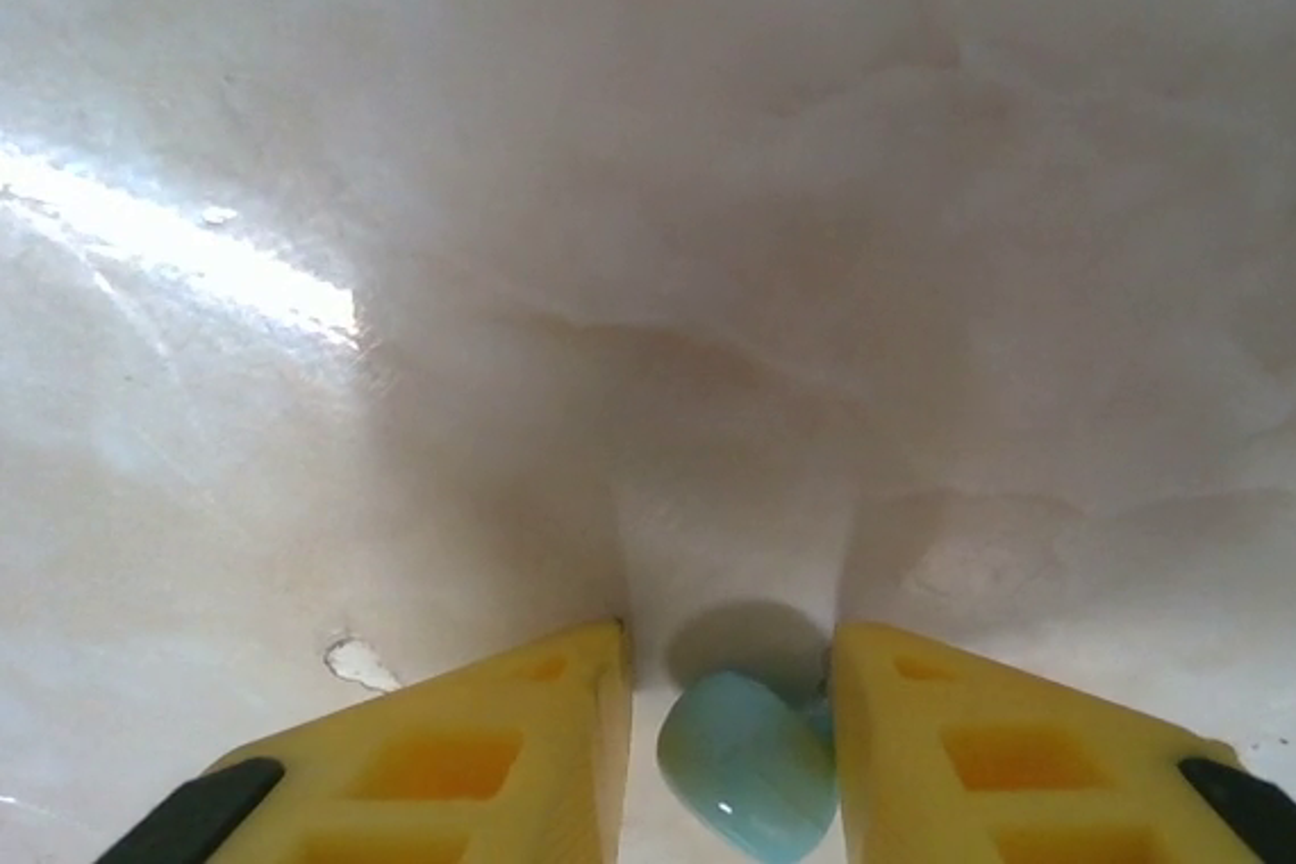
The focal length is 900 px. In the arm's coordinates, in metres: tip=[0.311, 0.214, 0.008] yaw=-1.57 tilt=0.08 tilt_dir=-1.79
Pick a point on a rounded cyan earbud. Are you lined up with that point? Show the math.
Rounded cyan earbud: at (746, 774)
Going straight down, the gripper lands at: (734, 665)
Error right in the picture ≈ 0.000 m
Error up in the picture ≈ -0.007 m
Picture right, in the arm's axes = (cos(yaw), sin(yaw)) = (cos(-1.57), sin(-1.57)) = (0.001, -1.000)
Picture up, in the arm's axes = (-sin(yaw), cos(yaw)) = (1.000, 0.001)
Move = error right × picture right + error up × picture up = 0.000 × (0.001, -1.000) + (-0.007) × (1.000, 0.001) = (-0.007, 0.000) m
New position = tip + move = (0.311, 0.214) + (-0.007, 0.000) = (0.304, 0.214) m
Length of the move = √((-0.007)² + 0.000²) = 0.007 m
Lined up (within 0.02 m)? 0.007 < 0.02, so yes
